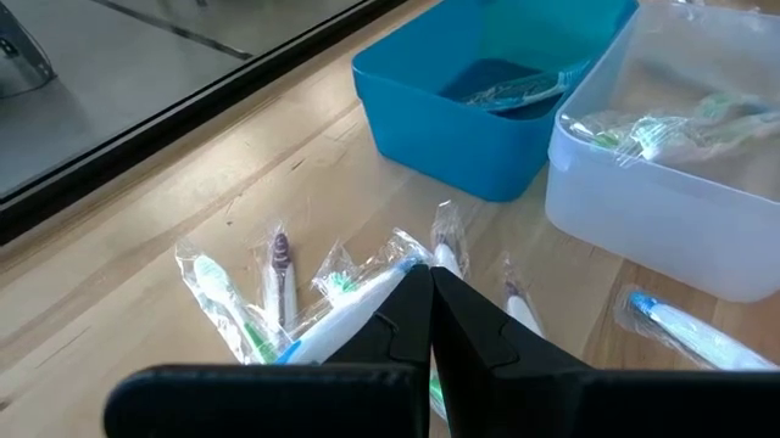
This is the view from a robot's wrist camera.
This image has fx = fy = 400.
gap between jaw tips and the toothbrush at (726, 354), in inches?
5.9
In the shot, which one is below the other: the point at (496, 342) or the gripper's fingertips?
the point at (496, 342)
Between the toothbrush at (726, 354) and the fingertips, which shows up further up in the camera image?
the fingertips
